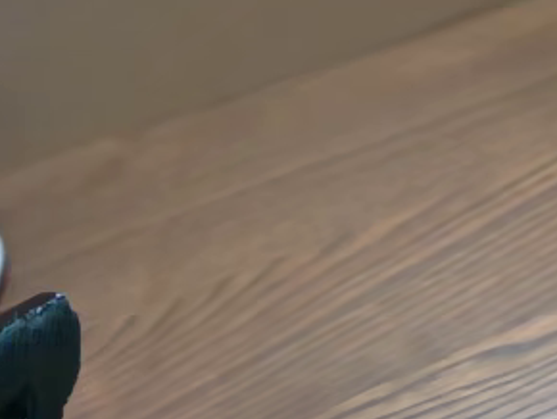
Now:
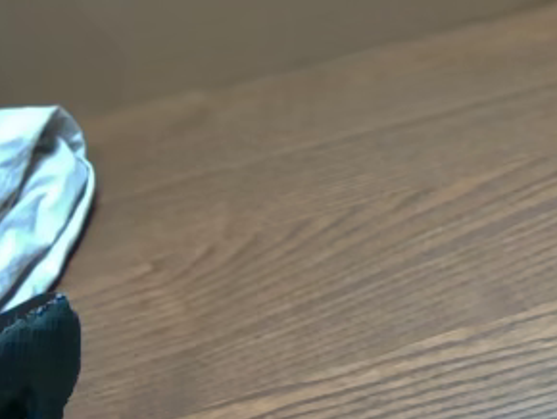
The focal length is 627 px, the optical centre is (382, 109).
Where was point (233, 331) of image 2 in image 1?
[157, 410]
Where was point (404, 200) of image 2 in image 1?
[324, 248]
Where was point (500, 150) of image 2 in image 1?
[416, 186]
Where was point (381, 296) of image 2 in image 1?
[305, 356]
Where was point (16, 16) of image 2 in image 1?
out of view
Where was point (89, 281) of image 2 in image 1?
hidden
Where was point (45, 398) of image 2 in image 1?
on the gripper
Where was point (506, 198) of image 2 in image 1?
[423, 238]
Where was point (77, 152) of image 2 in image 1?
out of view
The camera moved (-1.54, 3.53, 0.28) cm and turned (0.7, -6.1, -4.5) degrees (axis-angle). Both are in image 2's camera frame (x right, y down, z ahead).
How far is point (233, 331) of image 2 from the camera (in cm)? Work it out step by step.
Same point in image 1: (157, 410)
Lens distortion: small
With the camera's turn undone = (157, 410) rotated by (-0.7, 6.1, 4.5) degrees = (206, 394)
Shift in y = 394 - 331 = 63 px
Pixels from centre = 394 - 109 = 285 px
Depth = (focal length * move down - pixels from centre * move ahead) / shift = (627 * 3.53 - 285 * 0.28) / 63 = (2213.31 - 79.8) / 63 = 2133.51 / 63 = 33.9 cm
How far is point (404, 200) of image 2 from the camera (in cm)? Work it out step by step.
Same point in image 1: (324, 248)
Lens distortion: small
With the camera's turn undone = (324, 248) rotated by (-0.7, 6.1, 4.5) degrees = (380, 253)
Shift in y = 253 - 200 = 53 px
Pixels from centre = 253 - 109 = 144 px
Depth = (focal length * move down - pixels from centre * move ahead) / shift = (627 * 3.53 - 144 * 0.28) / 53 = (2213.31 - 40.32) / 53 = 2172.99 / 53 = 41.0 cm
